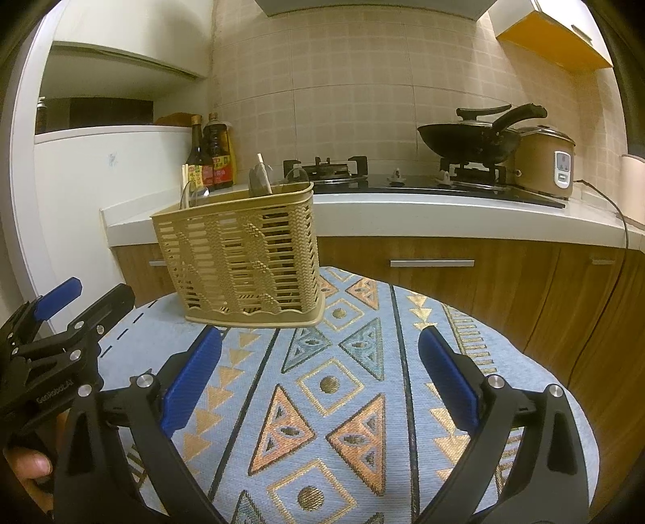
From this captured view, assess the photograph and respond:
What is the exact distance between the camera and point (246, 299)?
0.852ft

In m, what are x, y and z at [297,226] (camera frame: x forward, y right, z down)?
(0.221, -0.021, -0.032)

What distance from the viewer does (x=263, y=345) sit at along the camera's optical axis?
245 mm

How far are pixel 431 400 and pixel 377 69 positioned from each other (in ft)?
3.246

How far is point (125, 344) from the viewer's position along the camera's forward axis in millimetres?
241

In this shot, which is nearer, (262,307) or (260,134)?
(262,307)

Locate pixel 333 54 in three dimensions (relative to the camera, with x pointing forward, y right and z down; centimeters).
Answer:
(69.0, 4.7, -78.4)

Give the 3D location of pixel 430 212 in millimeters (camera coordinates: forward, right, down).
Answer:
(325, 155, -71)

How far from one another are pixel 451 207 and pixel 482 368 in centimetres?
22.8

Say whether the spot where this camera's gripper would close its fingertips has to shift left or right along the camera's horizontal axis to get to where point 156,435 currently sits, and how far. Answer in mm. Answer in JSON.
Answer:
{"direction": "left", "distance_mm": 44}

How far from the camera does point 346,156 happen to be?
2.804 ft

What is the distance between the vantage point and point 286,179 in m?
0.645

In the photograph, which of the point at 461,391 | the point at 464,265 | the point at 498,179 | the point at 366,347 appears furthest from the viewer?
the point at 498,179

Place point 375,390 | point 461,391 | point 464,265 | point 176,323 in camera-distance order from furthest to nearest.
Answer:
point 464,265 > point 176,323 > point 375,390 > point 461,391

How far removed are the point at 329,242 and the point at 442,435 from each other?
298 mm

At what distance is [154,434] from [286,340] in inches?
8.38

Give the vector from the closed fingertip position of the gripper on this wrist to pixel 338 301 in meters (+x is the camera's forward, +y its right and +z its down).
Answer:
(0.178, 0.019, 0.012)

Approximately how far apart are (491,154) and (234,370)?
0.675 metres

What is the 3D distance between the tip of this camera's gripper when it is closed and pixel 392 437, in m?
0.102

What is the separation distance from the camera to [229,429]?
15.3 centimetres

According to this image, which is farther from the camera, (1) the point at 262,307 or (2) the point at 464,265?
(2) the point at 464,265

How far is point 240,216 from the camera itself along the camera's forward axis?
8.56 inches

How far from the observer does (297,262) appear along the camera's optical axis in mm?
238

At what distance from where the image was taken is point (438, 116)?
0.737 meters

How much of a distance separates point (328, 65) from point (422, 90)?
0.363m

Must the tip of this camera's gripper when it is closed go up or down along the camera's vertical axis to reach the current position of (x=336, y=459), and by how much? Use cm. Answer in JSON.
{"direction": "down", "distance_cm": 9.7}

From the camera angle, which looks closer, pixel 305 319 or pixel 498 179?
pixel 305 319
